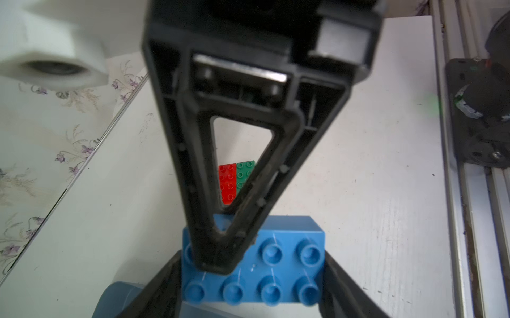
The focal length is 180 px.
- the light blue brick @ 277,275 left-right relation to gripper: right
